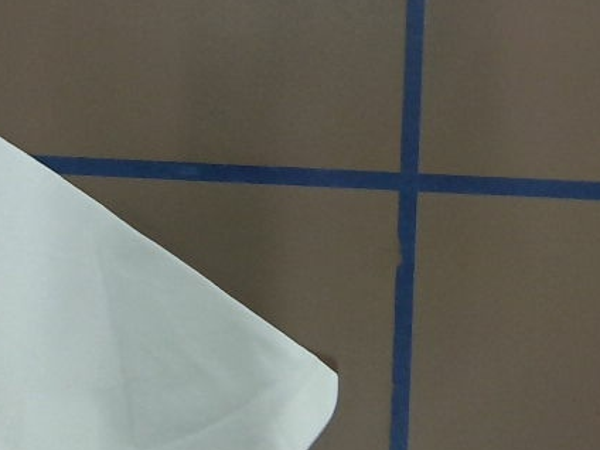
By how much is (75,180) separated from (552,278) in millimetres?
265

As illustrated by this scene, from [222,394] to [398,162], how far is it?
0.516ft

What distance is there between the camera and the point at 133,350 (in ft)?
1.180

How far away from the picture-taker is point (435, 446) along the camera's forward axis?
0.356 metres

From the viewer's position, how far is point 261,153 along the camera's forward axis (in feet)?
1.173

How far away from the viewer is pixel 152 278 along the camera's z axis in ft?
1.179

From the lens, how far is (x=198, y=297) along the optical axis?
35.9 cm

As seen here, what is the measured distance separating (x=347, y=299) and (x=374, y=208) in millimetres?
51

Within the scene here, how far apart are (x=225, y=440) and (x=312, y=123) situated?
17.7 cm

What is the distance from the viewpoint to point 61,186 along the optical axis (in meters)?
0.361

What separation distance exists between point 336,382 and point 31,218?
0.189 metres

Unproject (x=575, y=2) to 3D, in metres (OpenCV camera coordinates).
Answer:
(0.151, -0.122, 0.353)

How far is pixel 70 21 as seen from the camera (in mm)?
361

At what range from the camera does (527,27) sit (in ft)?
1.159

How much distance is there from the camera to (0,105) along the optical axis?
36.1 centimetres

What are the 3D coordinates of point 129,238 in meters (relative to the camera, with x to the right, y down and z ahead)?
(-0.093, 0.007, 0.360)

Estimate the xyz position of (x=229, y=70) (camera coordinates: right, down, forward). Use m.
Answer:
(-0.039, -0.086, 0.358)

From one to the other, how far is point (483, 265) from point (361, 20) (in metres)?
0.149
